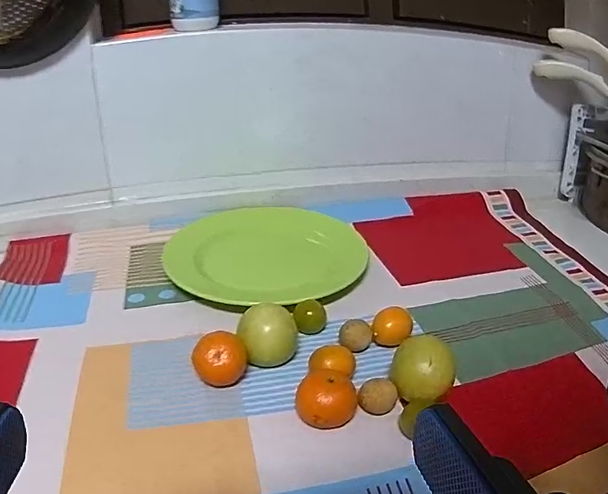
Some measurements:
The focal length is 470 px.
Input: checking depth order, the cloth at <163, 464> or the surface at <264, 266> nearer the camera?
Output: Closer: the cloth at <163, 464>
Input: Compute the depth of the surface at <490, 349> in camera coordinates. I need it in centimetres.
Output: The depth is 38.5 centimetres.
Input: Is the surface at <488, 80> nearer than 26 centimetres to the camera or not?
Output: nope
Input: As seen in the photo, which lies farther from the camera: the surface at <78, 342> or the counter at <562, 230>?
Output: I think the counter at <562, 230>.
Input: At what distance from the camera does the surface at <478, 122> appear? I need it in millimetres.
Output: 657 millimetres, roughly.
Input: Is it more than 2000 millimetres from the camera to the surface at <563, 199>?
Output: nope
